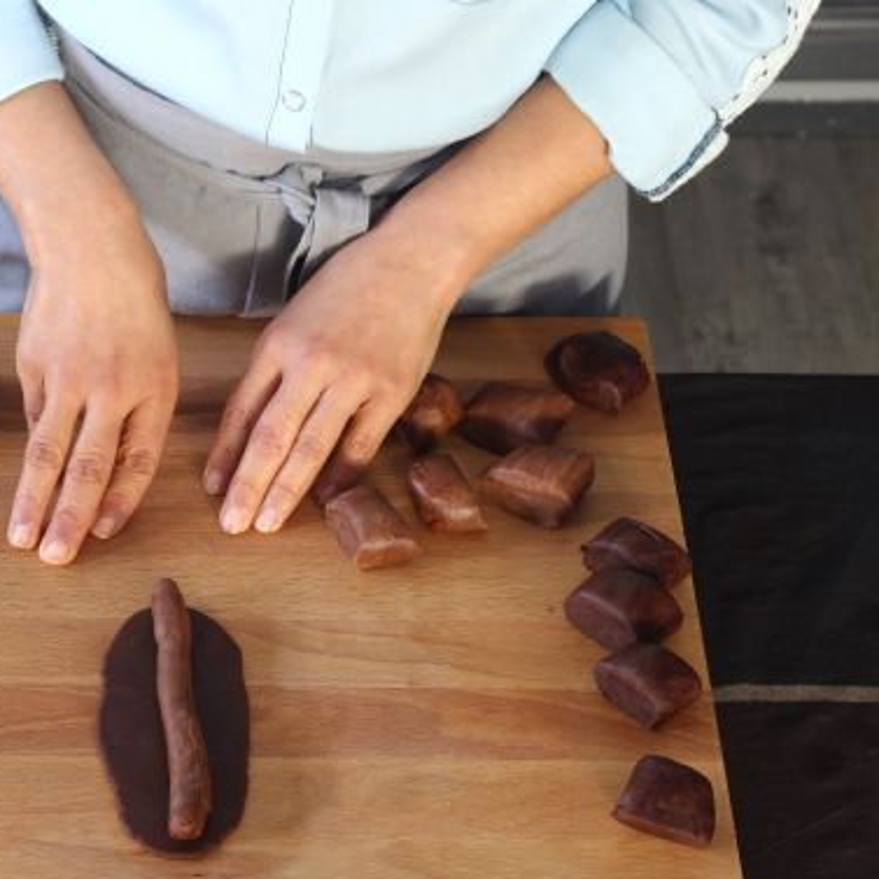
What's the camera depth reading for the gray apron, in meters? Digits only.
1.4
Estimate the camera's range to pixel 490,45. I need it in meters. Digits only.
1.3
Work out how far the dark chocolate dough log near 180,714 is from the camera's viewpoint. I need it in meters. Digits only.
1.2
